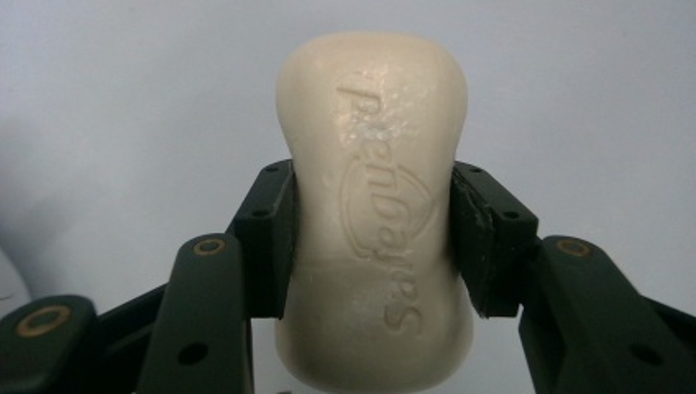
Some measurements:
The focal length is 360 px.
**Question:** Range to the spot at (288, 212)?
1) 8.2 cm 2) 17.0 cm
**Answer:** 1)

**Question:** Between the spot at (255, 240) and the spot at (439, 311), how far is it?
1) 2.0 cm 2) 4.1 cm
**Answer:** 2)

**Question:** What's the distance from my viewpoint to the spot at (657, 375)?
1) 7.8 cm 2) 4.4 cm
**Answer:** 2)

**Question:** Estimate depth: the spot at (380, 229).
1) 3.6 cm 2) 7.4 cm
**Answer:** 2)

**Question:** Along the viewing direction, how far away is the spot at (255, 240)?
1) 7.2 cm 2) 4.6 cm 3) 11.1 cm 4) 3.0 cm
**Answer:** 1)

